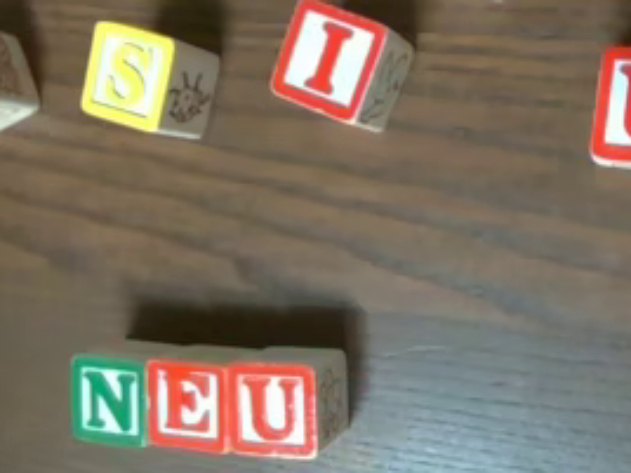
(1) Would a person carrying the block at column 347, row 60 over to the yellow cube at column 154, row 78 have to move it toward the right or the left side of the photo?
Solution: left
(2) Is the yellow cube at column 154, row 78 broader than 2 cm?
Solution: Yes
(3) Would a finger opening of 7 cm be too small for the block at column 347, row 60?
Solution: No
